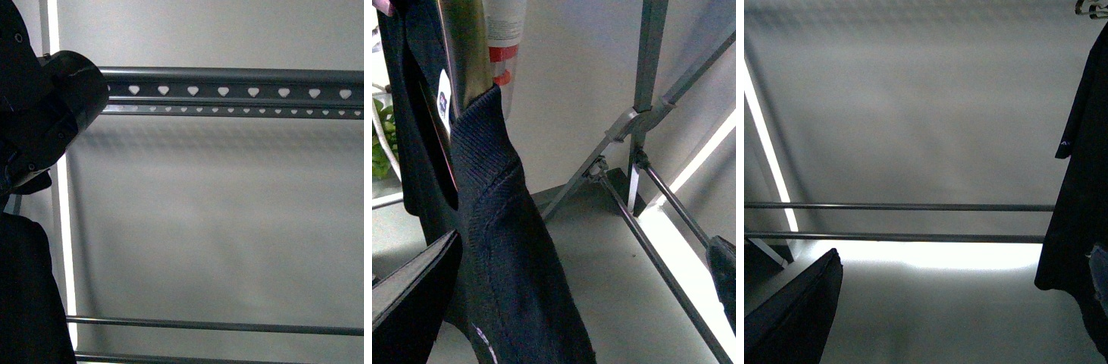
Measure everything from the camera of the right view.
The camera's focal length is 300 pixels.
the spot at pixel (x=1086, y=176) minus the spot at pixel (x=805, y=340) depth ... 61 centimetres
the spot at pixel (x=1064, y=242) minus the spot at pixel (x=1093, y=87) depth ... 17 centimetres
the spot at pixel (x=1042, y=278) minus the spot at pixel (x=1062, y=197) depth ... 14 centimetres
the spot at pixel (x=1081, y=102) camera depth ... 65 centimetres
distance from the spot at pixel (x=805, y=340) to the spot at pixel (x=1062, y=197) ... 78 centimetres
Euclidean the spot at pixel (x=1081, y=102)–the spot at pixel (x=1086, y=176) ... 17 centimetres
the spot at pixel (x=1093, y=87) to the spot at pixel (x=1064, y=242) straight line ... 39 centimetres
